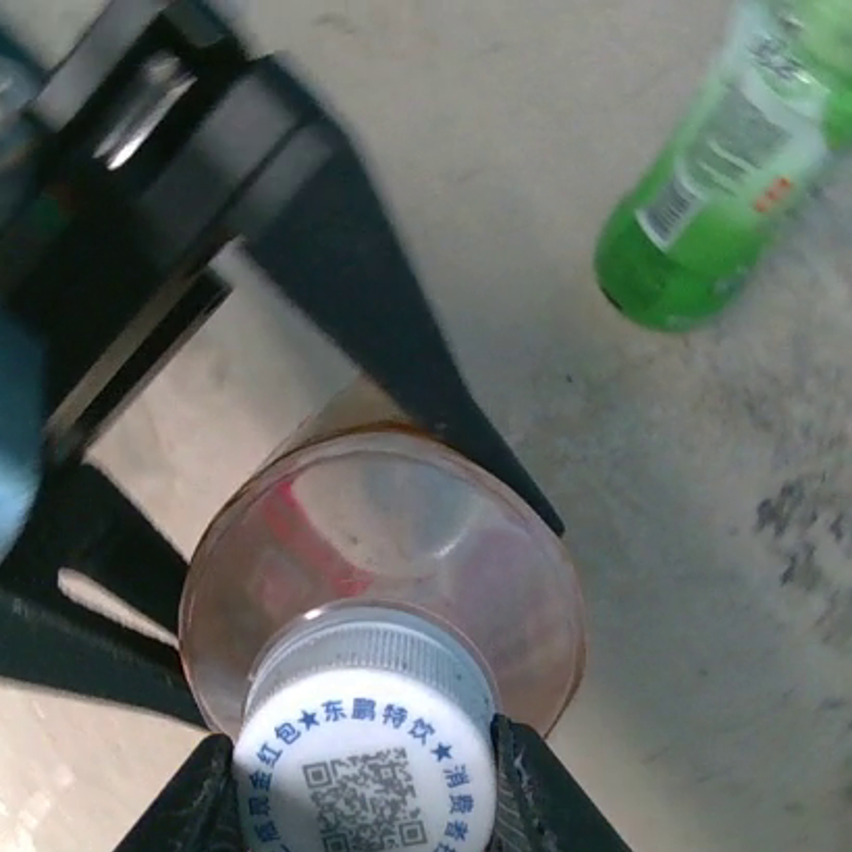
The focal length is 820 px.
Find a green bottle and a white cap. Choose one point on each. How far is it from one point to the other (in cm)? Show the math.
Green bottle: pixel (811, 73), depth ≈ 24.3 cm
White cap: pixel (364, 767), depth ≈ 8.6 cm
Gap in the image plane ≈ 20.7 cm
Depth gap = 24.3 - 8.6 = 15.7 cm
Straight-line distance = √(gap in the image plane² + depth gap²) = √(20.7² + 15.7²) = 26.0 cm
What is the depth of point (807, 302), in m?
0.397
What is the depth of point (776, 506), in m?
0.362
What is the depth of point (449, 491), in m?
0.124
